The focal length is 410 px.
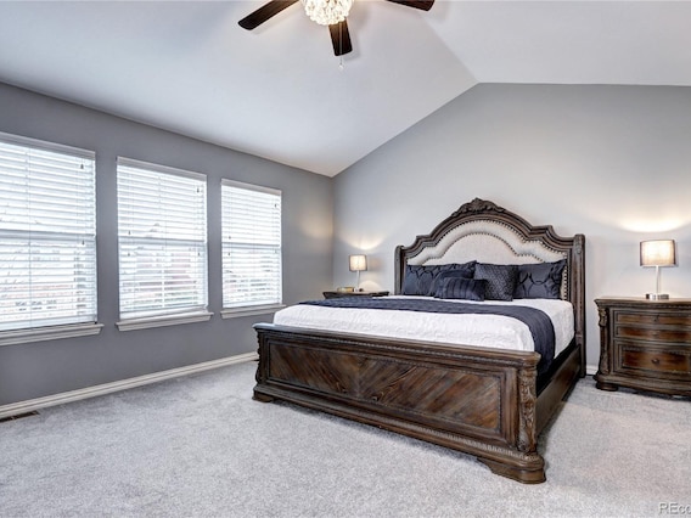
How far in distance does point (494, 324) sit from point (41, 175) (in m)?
3.52

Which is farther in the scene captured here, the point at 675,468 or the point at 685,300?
the point at 685,300

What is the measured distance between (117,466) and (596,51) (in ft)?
15.1

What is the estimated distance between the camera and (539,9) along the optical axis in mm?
3050

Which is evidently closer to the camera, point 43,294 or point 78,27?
point 78,27

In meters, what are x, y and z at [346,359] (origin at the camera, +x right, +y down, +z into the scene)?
(0.00, 0.69, 2.83)

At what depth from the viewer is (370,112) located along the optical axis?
4721 millimetres

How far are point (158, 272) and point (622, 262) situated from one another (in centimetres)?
452

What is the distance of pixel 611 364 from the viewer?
11.6ft

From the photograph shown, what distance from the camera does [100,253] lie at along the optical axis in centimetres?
356

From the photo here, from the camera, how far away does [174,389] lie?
3650 mm

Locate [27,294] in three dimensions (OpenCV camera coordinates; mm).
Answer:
(-2449, 276, 3161)

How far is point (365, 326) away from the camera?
280 cm

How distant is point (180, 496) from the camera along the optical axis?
193 centimetres

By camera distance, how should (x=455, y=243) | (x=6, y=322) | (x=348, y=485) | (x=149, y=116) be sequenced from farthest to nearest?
(x=455, y=243) → (x=149, y=116) → (x=6, y=322) → (x=348, y=485)

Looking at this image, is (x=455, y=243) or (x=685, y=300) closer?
(x=685, y=300)

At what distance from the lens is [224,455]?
2350mm

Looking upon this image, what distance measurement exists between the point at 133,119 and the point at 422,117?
10.8 ft

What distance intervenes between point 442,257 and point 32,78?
418 cm

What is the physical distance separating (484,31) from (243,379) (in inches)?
152

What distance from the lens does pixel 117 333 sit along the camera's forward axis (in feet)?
12.1

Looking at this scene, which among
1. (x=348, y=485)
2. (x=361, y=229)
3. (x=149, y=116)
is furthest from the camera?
(x=361, y=229)

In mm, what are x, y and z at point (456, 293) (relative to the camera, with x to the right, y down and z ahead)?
(1102, 343, 4036)
